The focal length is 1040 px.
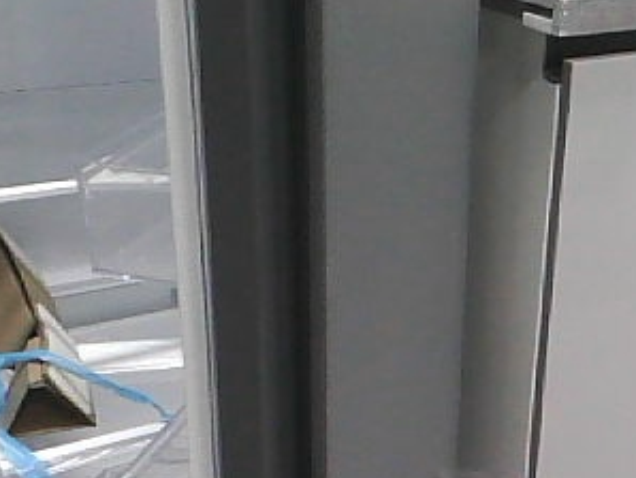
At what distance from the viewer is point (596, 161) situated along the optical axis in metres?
1.113

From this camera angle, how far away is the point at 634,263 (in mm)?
1202

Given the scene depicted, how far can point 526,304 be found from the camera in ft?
3.900

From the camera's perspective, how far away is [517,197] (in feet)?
3.812

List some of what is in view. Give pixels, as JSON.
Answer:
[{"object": "brown carton", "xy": [11, 327]}]

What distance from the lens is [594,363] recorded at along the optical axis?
1.225 metres
